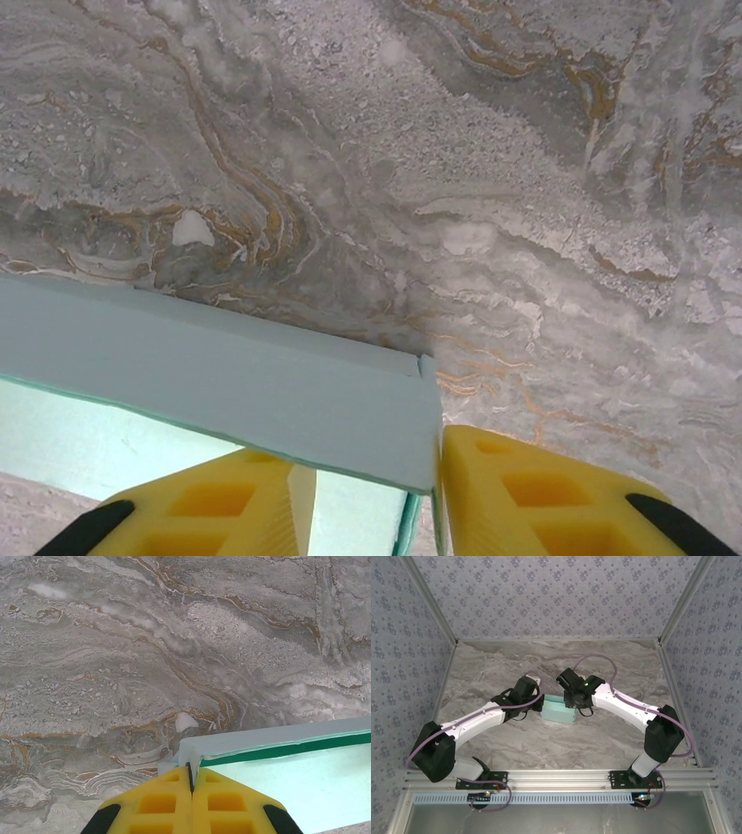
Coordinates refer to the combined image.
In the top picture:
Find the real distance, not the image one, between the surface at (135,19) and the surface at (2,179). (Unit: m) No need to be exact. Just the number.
0.11
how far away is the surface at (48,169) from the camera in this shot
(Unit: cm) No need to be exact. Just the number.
23
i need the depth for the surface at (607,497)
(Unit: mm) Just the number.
63
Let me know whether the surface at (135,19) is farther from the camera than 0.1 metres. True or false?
True
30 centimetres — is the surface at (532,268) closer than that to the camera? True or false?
True
